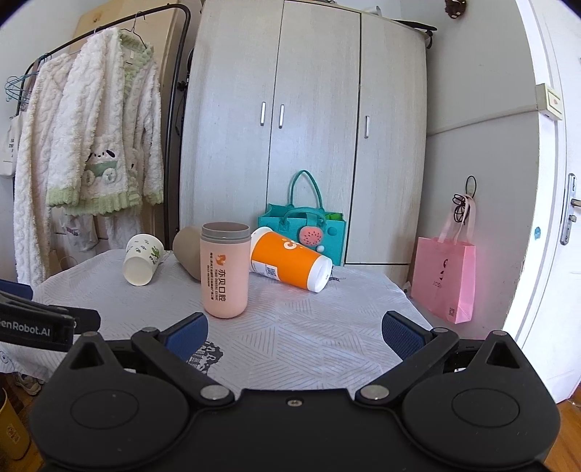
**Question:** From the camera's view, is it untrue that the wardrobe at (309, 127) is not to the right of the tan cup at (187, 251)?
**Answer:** Yes.

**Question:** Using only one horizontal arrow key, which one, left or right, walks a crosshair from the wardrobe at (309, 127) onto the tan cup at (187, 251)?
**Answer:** Left.

